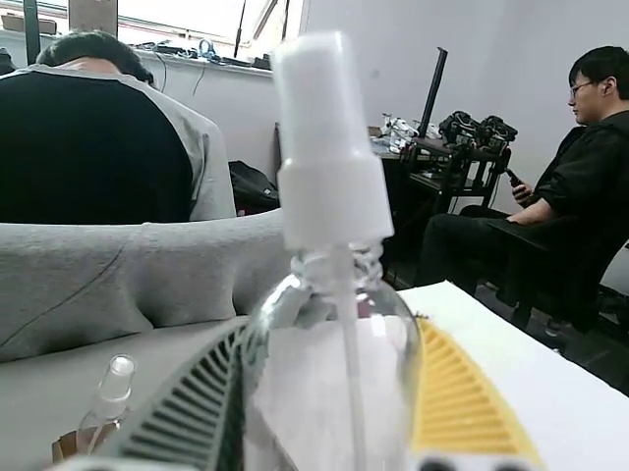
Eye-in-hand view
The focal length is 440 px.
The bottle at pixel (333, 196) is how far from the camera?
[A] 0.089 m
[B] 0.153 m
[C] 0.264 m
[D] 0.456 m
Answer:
[A]
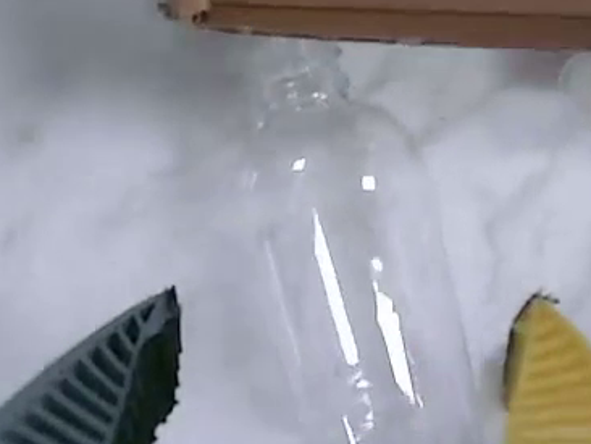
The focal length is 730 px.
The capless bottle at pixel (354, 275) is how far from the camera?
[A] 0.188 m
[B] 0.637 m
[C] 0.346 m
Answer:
[A]
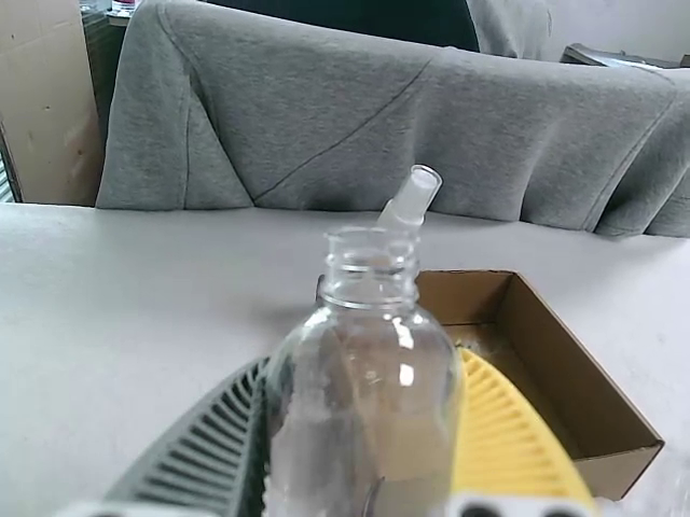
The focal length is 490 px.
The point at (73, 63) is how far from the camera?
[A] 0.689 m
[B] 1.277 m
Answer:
[B]
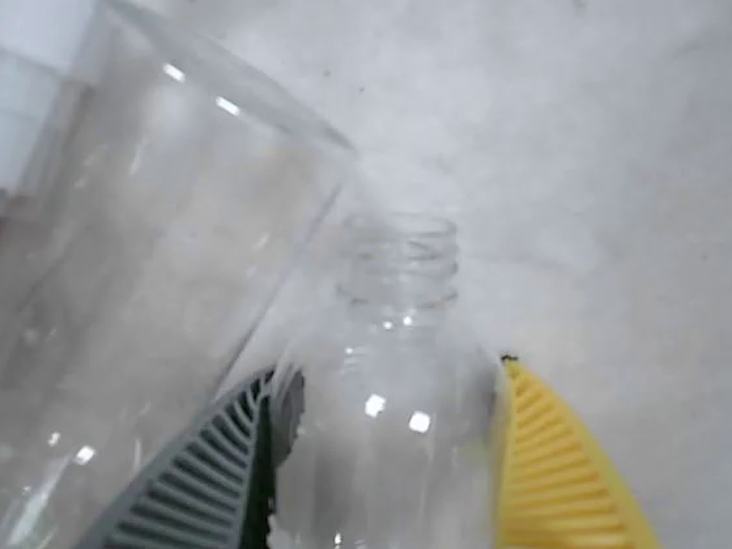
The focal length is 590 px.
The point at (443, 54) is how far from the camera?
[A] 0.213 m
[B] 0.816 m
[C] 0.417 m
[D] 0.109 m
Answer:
[D]
